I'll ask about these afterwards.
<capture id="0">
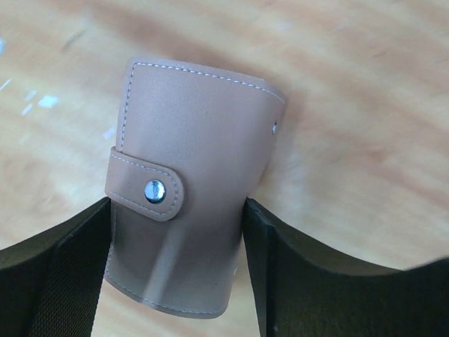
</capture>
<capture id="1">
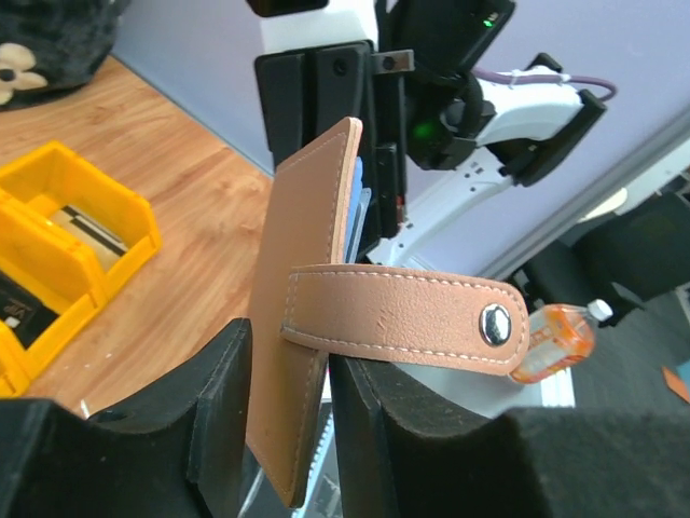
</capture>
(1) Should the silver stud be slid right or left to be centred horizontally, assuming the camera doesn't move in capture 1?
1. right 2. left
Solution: 2
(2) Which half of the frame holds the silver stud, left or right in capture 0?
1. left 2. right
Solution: 1
